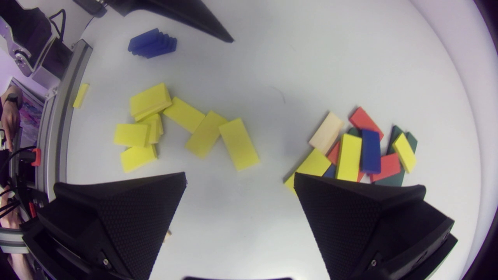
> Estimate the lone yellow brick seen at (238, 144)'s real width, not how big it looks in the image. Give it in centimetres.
2.1 centimetres
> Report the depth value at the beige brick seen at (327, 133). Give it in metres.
0.149 metres
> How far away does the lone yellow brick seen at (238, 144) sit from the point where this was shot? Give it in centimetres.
15.0 centimetres
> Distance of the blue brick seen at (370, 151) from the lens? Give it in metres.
0.129 metres
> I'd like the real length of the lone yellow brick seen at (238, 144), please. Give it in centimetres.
4.2 centimetres
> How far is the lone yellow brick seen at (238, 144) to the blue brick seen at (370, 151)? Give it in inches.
4.8 inches
